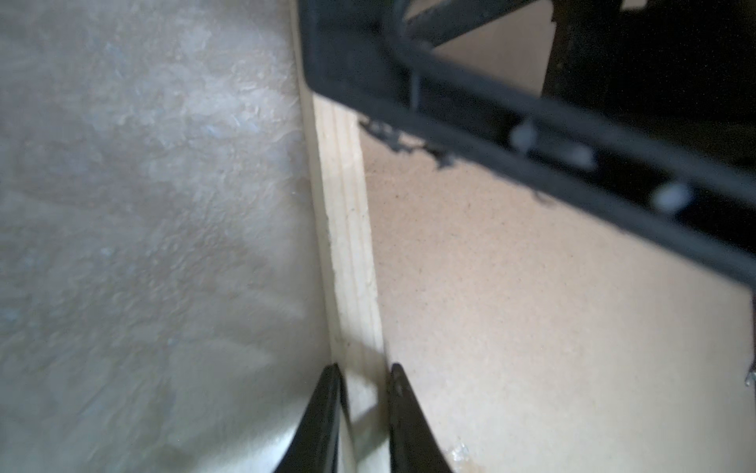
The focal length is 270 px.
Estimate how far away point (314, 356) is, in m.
0.100
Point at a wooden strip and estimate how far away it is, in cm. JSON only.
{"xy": [360, 308], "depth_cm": 8.9}
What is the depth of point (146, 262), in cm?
8.3
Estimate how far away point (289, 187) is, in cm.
9.7
